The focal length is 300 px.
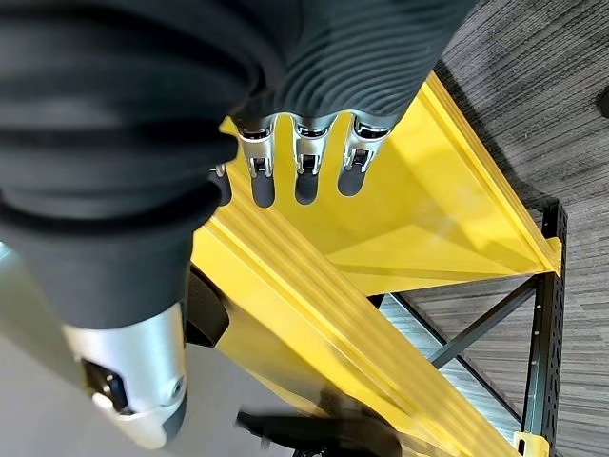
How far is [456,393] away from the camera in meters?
0.304

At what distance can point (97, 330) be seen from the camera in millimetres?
64

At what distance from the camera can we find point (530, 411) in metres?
0.441

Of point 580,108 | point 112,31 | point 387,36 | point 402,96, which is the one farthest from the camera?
point 580,108

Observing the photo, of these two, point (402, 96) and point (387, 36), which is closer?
point (387, 36)

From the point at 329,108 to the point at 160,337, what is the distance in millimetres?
78

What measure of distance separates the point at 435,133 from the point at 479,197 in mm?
131

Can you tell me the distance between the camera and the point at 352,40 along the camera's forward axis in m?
0.068

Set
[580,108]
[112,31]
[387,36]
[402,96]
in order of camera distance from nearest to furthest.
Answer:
[112,31]
[387,36]
[402,96]
[580,108]

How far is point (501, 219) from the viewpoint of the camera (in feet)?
1.614

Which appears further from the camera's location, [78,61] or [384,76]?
[384,76]

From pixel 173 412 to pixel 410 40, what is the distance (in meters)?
0.116

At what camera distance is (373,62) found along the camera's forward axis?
7.5 cm

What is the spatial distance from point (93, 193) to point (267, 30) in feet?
0.134

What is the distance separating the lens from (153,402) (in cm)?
8.1

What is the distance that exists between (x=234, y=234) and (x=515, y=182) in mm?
655

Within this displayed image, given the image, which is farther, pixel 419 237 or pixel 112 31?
pixel 419 237

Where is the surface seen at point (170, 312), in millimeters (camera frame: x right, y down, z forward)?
(-28, 16, 71)

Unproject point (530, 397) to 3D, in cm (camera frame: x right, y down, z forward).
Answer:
(36.5, 23.5, 45.4)

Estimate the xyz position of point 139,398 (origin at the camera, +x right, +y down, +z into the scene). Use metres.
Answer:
(-0.039, 0.040, 0.078)

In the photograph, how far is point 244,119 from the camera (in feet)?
0.353

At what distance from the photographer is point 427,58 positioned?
7.7 cm
